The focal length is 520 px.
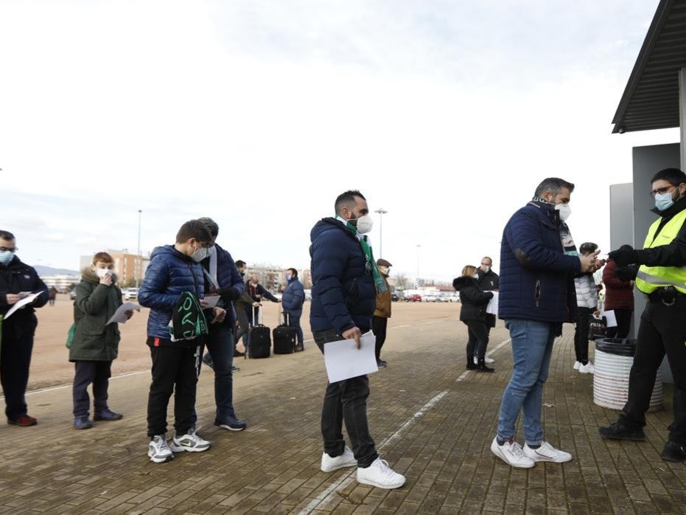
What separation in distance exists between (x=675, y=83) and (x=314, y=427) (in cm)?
571

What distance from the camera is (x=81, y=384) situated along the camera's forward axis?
18.0 ft

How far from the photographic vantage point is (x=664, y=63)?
17.9 ft

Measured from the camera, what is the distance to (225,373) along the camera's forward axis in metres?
5.06

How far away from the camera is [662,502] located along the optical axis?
3.08 metres

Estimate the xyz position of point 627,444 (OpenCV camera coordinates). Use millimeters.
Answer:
(2357, 1548, 4208)

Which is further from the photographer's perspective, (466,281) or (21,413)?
(466,281)

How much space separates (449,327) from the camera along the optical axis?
19834 millimetres

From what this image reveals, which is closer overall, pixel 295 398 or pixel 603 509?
pixel 603 509

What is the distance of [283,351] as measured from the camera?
11.2 m

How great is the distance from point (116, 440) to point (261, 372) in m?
4.01

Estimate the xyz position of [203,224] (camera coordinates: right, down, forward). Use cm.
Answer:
(-121, -29, 466)

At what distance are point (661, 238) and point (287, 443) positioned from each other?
353 centimetres

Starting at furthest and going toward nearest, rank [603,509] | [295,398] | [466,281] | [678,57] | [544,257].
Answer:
[466,281] > [295,398] > [678,57] > [544,257] > [603,509]

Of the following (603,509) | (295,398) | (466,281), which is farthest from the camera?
(466,281)

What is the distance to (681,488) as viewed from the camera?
3265mm

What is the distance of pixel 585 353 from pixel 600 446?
420cm

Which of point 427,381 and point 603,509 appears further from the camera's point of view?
point 427,381

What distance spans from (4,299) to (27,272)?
0.61 metres

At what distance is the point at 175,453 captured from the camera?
14.3ft

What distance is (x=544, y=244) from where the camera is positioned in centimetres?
373

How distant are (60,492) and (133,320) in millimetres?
21707

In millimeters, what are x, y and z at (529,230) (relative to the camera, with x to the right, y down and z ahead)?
(1344, -193, 3697)
